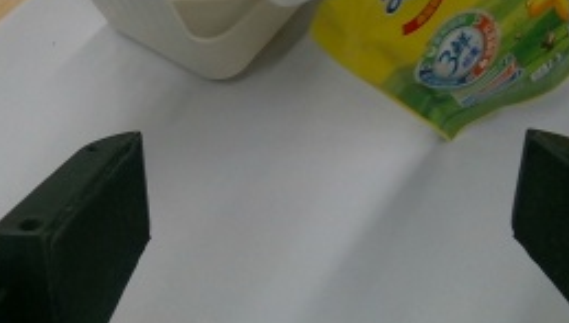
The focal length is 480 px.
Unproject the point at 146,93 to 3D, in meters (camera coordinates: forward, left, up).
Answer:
(0.325, 0.095, 0.047)

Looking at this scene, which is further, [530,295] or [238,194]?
[238,194]

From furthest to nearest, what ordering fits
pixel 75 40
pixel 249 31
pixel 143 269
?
1. pixel 75 40
2. pixel 249 31
3. pixel 143 269

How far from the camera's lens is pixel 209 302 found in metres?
0.26

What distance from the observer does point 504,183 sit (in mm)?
267

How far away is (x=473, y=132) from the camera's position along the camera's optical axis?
28.4 centimetres

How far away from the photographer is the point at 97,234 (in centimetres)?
7.5

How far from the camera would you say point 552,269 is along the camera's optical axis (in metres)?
0.09

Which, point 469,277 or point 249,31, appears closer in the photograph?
point 469,277

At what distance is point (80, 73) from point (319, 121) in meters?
0.18

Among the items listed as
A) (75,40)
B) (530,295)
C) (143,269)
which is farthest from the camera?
(75,40)

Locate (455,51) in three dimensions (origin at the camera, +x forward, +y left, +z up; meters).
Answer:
(0.207, -0.075, 0.048)

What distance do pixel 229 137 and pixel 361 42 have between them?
147 millimetres

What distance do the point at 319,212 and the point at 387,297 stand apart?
58mm

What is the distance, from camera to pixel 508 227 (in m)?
0.26

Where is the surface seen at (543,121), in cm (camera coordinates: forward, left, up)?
(28.2, -15.4, 2.4)

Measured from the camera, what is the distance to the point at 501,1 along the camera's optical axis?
0.20m

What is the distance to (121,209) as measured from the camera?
8.4 cm

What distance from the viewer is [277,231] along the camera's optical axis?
269 mm

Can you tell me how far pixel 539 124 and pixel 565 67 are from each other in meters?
0.04

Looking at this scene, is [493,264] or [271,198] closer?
[493,264]

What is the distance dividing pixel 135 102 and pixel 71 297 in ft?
0.89

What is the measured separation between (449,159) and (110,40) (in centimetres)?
25.5
